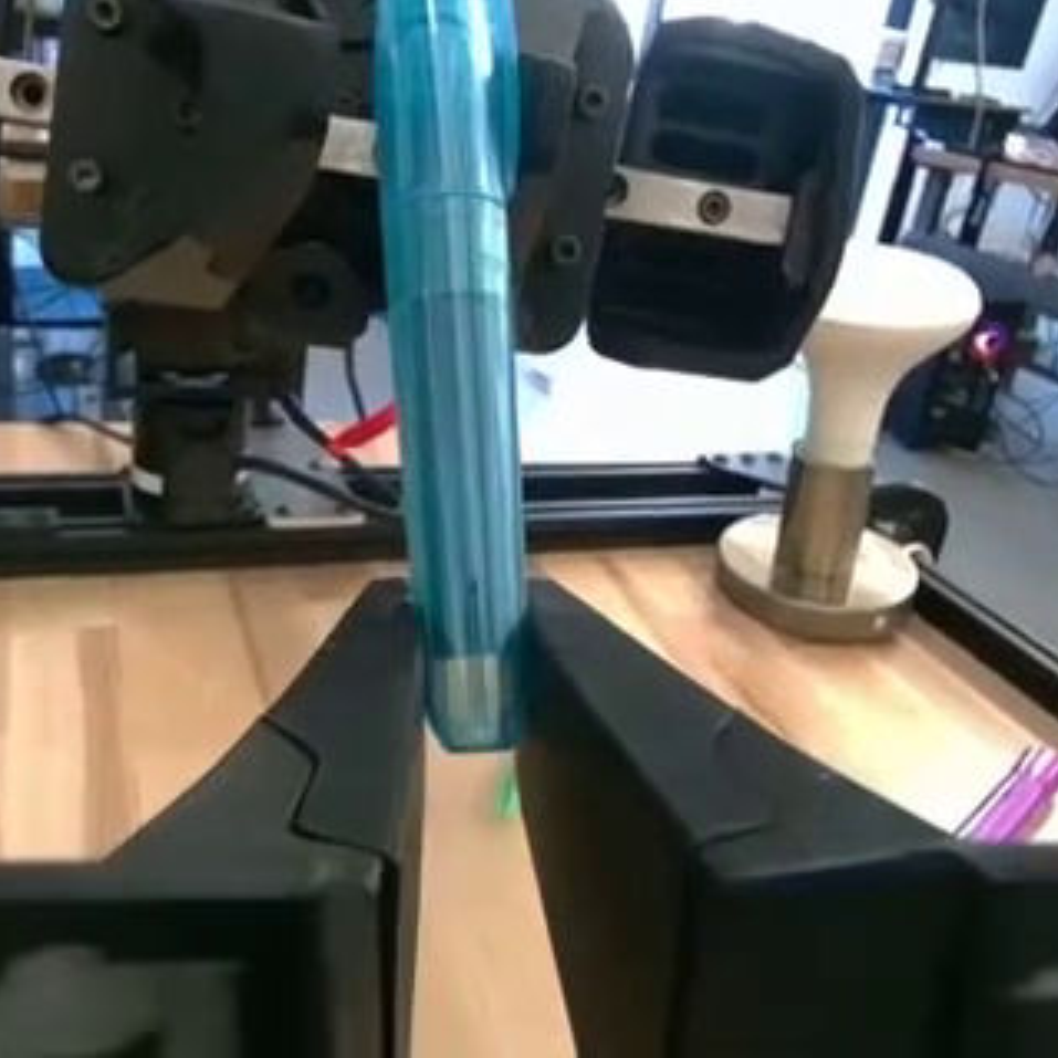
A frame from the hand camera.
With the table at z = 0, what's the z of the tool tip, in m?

0.211

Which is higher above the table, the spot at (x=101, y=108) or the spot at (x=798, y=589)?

spot at (x=101, y=108)

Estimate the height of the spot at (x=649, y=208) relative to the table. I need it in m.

0.236

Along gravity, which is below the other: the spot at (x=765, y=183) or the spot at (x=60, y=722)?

spot at (x=60, y=722)

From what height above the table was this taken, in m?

0.271

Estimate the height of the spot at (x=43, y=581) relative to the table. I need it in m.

0.000

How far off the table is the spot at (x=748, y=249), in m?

0.230

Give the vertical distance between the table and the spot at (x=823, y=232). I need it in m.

0.236

